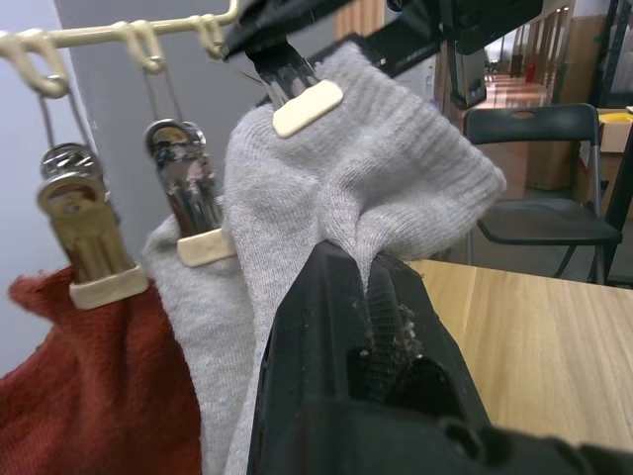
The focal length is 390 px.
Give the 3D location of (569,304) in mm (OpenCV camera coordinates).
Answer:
(254, 67, 383)

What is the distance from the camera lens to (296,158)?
111 mm

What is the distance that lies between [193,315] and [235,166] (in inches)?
1.92

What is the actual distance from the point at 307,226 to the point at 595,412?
0.310m

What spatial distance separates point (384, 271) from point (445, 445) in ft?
0.122

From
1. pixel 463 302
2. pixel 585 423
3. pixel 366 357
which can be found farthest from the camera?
pixel 463 302

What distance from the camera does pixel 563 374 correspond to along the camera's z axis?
1.047ft

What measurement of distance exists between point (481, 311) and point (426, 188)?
1.137 feet

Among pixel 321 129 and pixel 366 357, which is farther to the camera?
pixel 321 129

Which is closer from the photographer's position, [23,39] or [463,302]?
[23,39]

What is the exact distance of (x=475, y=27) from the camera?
0.137m

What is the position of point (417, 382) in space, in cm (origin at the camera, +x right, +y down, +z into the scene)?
(1.6, 2.3, 6.1)

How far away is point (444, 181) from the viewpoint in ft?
0.332

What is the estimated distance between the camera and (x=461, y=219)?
4.03 inches

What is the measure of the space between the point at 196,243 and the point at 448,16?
0.117 meters

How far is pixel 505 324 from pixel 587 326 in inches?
2.75

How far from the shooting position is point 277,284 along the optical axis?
10.1 cm

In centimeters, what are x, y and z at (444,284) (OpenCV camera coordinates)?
(15.2, 5.6, 45.5)

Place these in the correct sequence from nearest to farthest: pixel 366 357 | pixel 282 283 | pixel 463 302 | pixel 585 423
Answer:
1. pixel 366 357
2. pixel 282 283
3. pixel 585 423
4. pixel 463 302

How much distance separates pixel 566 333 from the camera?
0.354 metres

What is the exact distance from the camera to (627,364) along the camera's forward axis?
1.025 feet

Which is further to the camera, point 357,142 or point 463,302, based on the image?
point 463,302

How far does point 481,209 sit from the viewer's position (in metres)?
0.103
